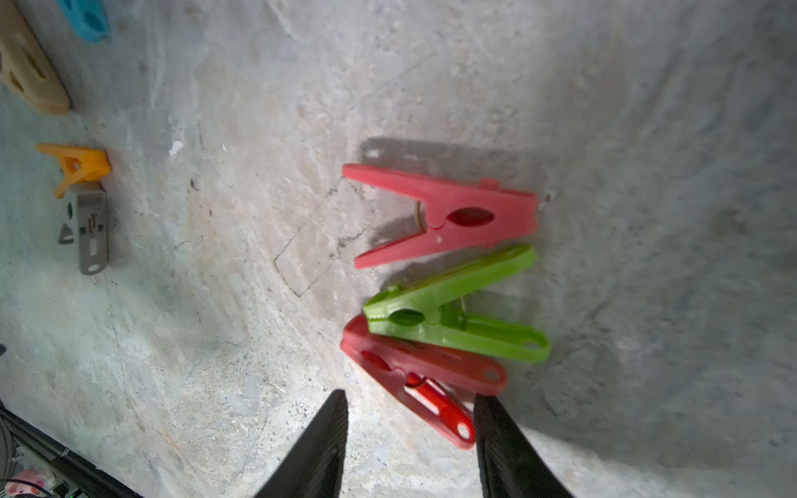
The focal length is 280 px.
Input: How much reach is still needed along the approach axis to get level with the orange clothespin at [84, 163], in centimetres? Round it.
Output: 8 centimetres along the approach axis.
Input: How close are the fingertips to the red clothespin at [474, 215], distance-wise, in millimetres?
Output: The fingertips are 64 millimetres from the red clothespin at [474, 215].
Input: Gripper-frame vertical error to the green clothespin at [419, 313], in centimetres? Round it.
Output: The up/down move of the end effector in its own frame that lines it up with the green clothespin at [419, 313] is 3 centimetres up.
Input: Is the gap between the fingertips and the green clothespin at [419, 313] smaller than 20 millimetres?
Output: nope
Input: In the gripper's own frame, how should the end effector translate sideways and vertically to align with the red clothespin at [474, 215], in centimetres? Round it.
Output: The alignment correction needed for the red clothespin at [474, 215] in the gripper frame is 2 centimetres to the right and 6 centimetres up.
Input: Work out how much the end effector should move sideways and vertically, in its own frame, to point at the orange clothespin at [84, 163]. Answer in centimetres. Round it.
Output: Aligning the claw with the orange clothespin at [84, 163] in the gripper's frame takes 16 centimetres to the left and 6 centimetres up.
